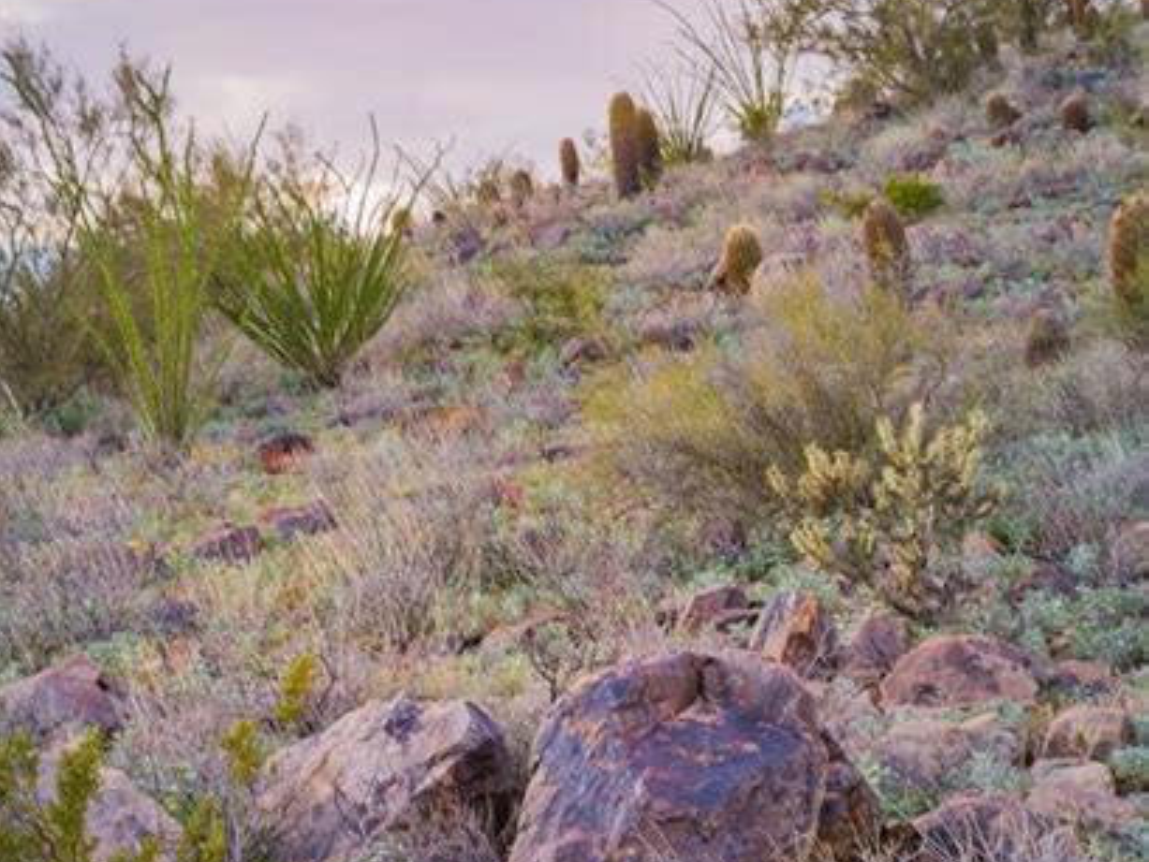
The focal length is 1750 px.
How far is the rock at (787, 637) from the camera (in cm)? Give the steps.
Opposite edges: (802, 589), (802, 675)
True size ≈ 30.8 cm
Size in pixels = 675 - 589 = 86 px
Distance from the camera = focal length × true size / size in pixels = 1750 × 30.8 / 86 = 626.7 cm
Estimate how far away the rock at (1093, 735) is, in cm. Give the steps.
Opposite edges: (1043, 734), (1134, 733)
True size ≈ 28.0 cm
Size in pixels = √((1134 - 1043)² + (734 - 733)²) = 91 px
Distance from the camera = focal length × true size / size in pixels = 1750 × 28.0 / 91 = 538.5 cm
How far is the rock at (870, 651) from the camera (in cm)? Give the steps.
Opposite edges: (897, 614), (848, 677)
True size ≈ 31.0 cm
Size in pixels = √((897 - 848)² + (677 - 614)²) = 80 px
Distance from the camera = focal length × true size / size in pixels = 1750 × 31.0 / 80 = 678.1 cm
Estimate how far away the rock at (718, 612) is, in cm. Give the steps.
Opposite edges: (673, 625), (753, 605)
True size ≈ 35.3 cm
Size in pixels = √((753 - 673)² + (625 - 605)²) = 82 px
Distance from the camera = focal length × true size / size in pixels = 1750 × 35.3 / 82 = 753.4 cm
